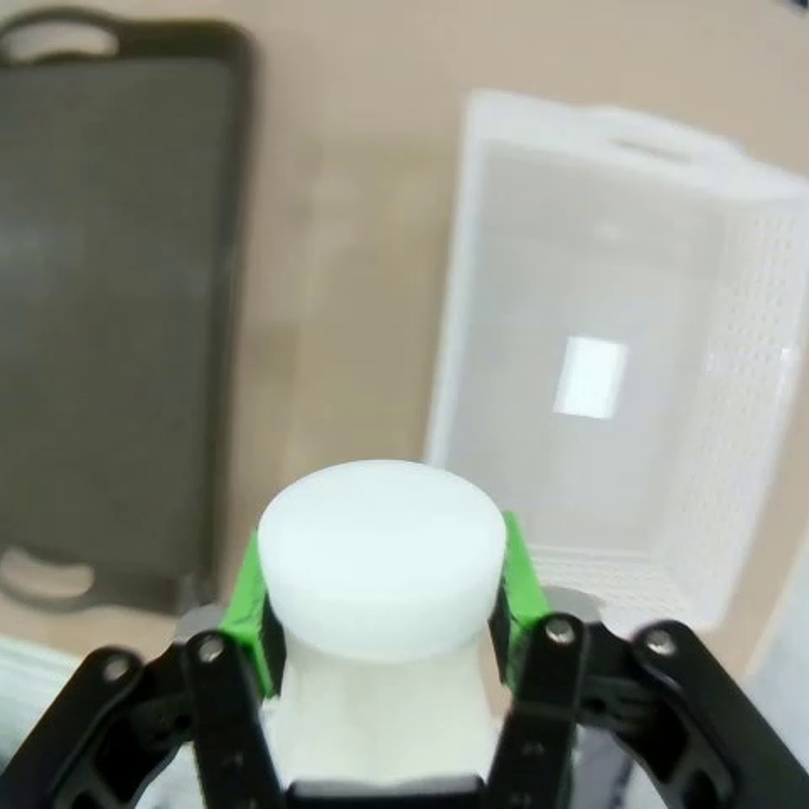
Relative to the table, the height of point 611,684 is 29.5 centimeters.
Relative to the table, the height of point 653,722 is 30.2 centimeters.
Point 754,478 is 7.6 centimeters above the table.
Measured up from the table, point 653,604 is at 5.6 centimeters.
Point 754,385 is 5.3 centimeters above the table.
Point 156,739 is 29.4 centimeters above the table.
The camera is 37.2 centimeters above the table.
